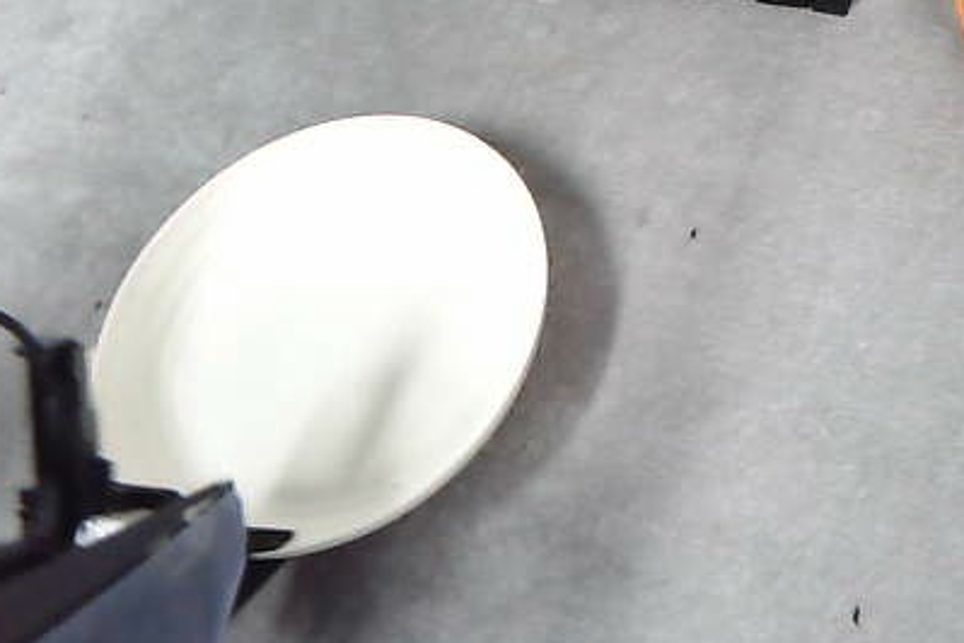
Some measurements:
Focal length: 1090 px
For the yellow plate located at (320, 317) to come late in a sideways sweep across the picture, which side should the sweep start on, left or right?
right
In an unaltered print of this photo, which half, left or right, should you tell a friend to check for the part of the yellow plate located at (320, 317)?
left
